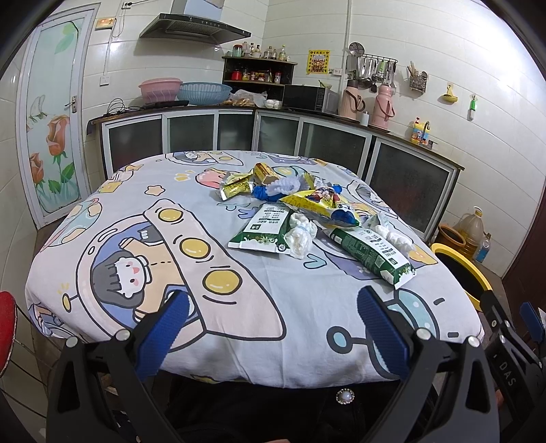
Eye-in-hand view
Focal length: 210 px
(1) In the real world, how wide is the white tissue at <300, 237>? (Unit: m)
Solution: around 0.039 m
